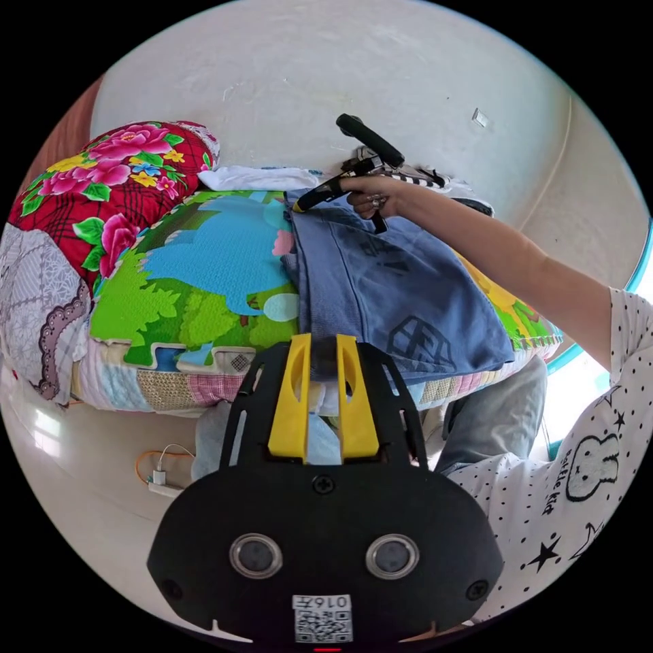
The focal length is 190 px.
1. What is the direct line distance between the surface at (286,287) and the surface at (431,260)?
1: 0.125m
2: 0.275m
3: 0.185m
2: 0.275m
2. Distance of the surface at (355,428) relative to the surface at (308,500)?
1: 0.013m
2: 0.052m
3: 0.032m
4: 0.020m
3: 0.032m
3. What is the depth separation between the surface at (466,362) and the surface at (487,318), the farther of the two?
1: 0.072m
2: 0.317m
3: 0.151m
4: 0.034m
4: 0.034m
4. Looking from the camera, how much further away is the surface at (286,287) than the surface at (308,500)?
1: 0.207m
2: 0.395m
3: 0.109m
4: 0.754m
1: 0.207m
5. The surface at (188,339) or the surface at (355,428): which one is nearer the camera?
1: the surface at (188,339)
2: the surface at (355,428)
2: the surface at (355,428)
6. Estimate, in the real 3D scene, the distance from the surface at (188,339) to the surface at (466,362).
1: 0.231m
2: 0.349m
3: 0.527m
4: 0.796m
2: 0.349m
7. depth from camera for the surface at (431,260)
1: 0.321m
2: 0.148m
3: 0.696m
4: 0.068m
1: 0.321m
